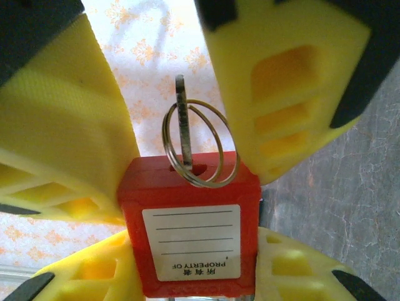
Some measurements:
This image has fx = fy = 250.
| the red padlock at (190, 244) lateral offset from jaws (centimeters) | 0.3 left |
